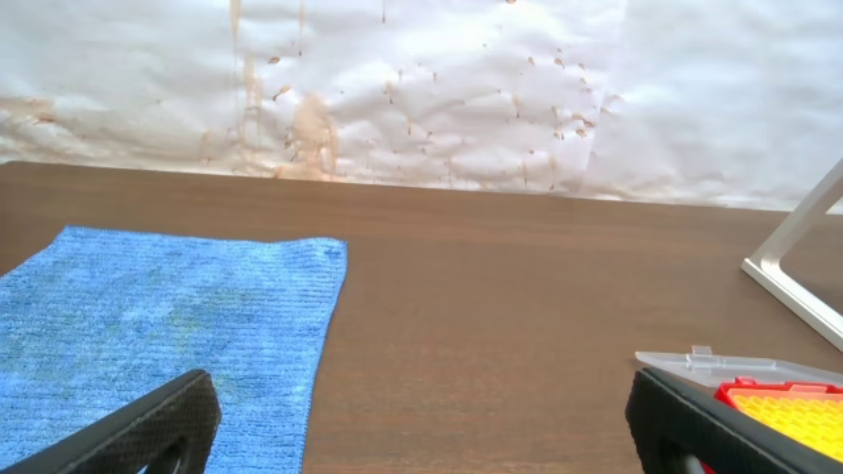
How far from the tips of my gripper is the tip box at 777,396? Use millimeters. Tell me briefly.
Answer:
The gap from the gripper tips to the tip box at 777,396 is around 274 mm.
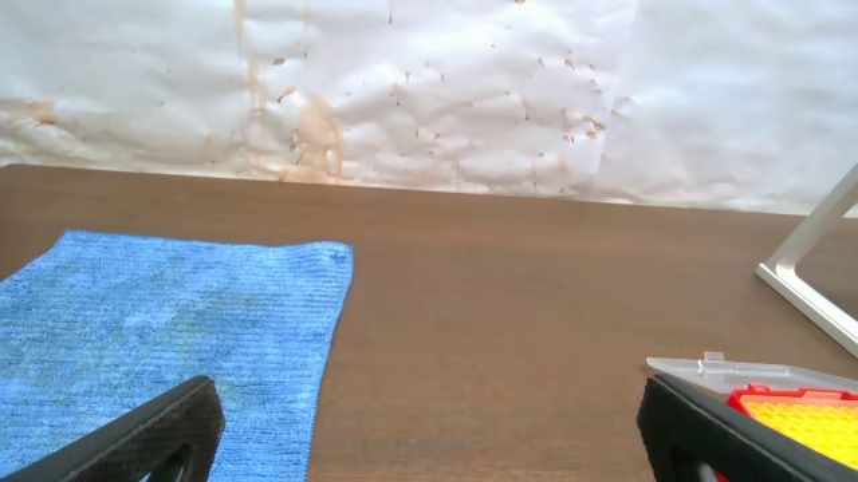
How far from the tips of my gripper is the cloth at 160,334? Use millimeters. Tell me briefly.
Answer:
The gap from the gripper tips to the cloth at 160,334 is around 316 mm.
